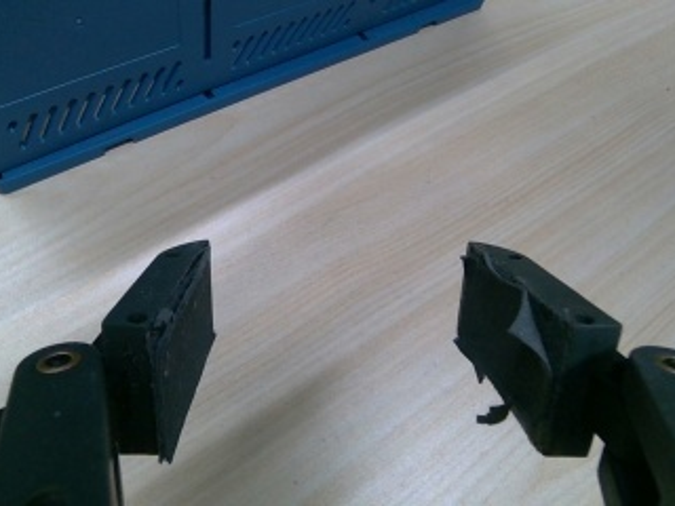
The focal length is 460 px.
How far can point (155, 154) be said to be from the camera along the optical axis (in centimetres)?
16.9

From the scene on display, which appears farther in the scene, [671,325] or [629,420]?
[671,325]

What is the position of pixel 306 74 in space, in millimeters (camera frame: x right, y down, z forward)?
(-14, -80, 204)

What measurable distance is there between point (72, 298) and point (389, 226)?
11.5 centimetres

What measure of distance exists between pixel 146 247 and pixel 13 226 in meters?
0.044

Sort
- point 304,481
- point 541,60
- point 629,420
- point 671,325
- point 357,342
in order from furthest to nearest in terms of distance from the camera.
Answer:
1. point 541,60
2. point 671,325
3. point 357,342
4. point 304,481
5. point 629,420

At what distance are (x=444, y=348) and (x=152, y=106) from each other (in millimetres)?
139

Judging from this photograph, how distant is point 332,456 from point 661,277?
0.160m

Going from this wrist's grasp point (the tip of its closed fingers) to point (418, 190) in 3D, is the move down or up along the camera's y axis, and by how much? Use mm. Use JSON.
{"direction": "up", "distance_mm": 33}

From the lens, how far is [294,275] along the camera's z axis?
0.533 feet

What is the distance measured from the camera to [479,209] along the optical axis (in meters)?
0.195

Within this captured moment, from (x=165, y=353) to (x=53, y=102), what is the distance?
0.113m

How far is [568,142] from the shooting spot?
22.6cm

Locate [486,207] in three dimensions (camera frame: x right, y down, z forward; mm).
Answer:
(62, -19, 197)

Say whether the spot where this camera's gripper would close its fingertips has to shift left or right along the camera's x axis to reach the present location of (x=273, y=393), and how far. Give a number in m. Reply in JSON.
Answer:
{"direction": "left", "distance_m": 0.020}

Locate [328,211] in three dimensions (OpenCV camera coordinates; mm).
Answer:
(-4, -16, 177)

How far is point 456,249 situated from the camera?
18.4 centimetres

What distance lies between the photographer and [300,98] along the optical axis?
0.650ft

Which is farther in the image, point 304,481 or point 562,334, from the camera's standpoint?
point 304,481

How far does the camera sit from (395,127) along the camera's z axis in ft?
0.668

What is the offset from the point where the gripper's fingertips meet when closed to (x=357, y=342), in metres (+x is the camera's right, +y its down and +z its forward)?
(0.007, 0.023, 0.044)

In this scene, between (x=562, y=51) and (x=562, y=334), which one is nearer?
(x=562, y=334)

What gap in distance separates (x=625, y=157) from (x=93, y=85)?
0.770 ft

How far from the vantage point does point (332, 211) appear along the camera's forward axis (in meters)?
0.177

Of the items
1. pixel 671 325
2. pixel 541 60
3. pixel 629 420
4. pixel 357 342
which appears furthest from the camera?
pixel 541 60

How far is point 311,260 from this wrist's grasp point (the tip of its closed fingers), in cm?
5.4

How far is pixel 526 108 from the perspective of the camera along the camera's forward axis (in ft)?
0.752
